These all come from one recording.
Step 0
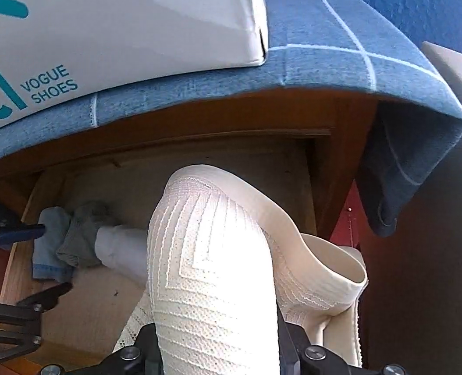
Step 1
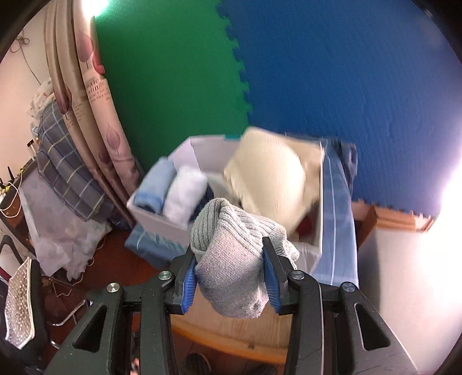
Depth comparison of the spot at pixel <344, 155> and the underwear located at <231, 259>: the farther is the spot at pixel <344, 155>.
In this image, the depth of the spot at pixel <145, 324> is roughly 0.043 m.
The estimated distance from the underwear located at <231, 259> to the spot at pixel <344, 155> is 0.510 m.
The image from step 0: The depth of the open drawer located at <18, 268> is 0.257 m.
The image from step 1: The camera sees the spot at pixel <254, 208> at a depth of 0.220 m.
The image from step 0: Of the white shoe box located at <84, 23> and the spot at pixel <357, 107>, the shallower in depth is the white shoe box located at <84, 23>.
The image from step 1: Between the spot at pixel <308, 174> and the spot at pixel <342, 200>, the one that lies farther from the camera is the spot at pixel <342, 200>.
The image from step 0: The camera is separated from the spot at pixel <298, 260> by 0.109 m.
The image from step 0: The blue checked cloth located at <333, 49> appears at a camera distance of 0.103 m.
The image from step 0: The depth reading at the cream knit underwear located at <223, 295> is 0.074 m.
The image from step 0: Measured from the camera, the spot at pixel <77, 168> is 0.397 m away.
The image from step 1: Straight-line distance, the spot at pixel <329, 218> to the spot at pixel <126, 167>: 0.647 m.
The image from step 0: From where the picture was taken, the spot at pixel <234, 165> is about 0.361 m away.
